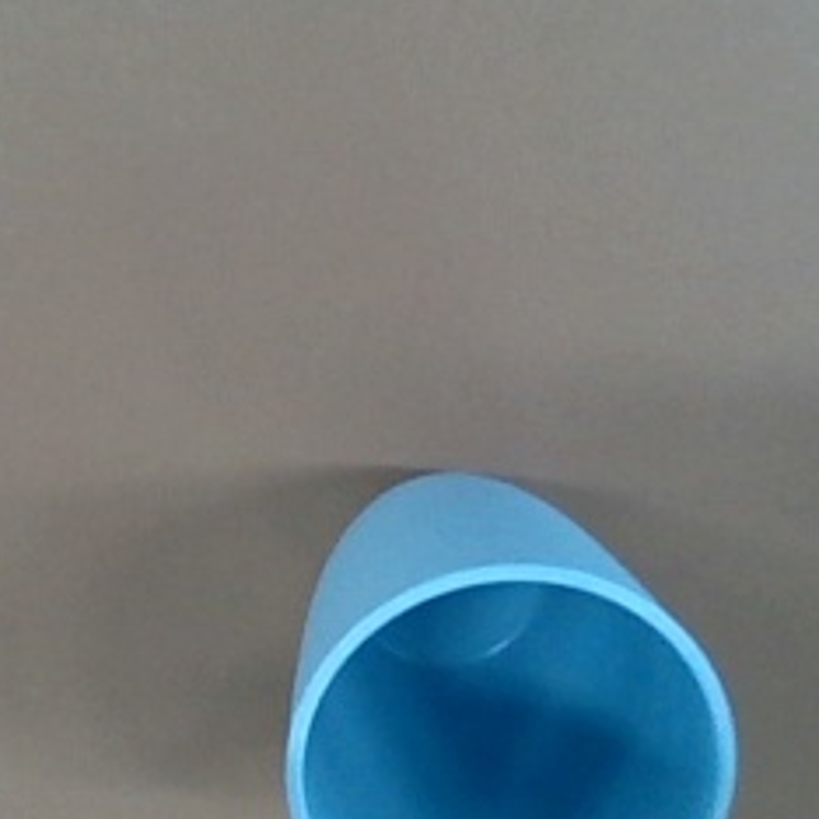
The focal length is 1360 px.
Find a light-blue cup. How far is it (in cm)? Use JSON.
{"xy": [509, 729], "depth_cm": 31.0}
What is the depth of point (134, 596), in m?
0.34
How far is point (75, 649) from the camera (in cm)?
34.6
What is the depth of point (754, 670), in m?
0.34
